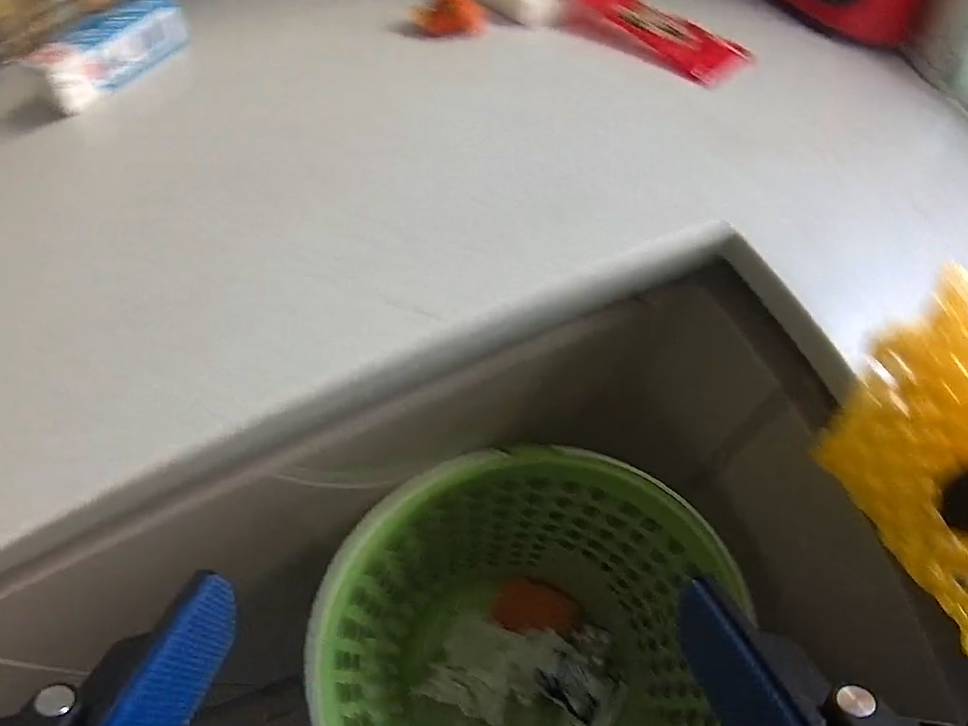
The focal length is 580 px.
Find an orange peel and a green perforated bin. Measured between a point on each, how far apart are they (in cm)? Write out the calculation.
Orange peel: pixel (532, 606), depth ≈ 54.5 cm
Green perforated bin: pixel (519, 654), depth ≈ 51.1 cm
Offset across the image ≈ 4.0 cm
Depth offset = 54.5 − 51.1 = 3.4 cm
Distance = √(offset across the image² + depth offset²) = √(4.0² + 3.4²) = 5.2 cm
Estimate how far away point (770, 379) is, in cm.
27.0
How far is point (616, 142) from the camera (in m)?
0.262
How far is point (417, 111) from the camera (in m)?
0.270
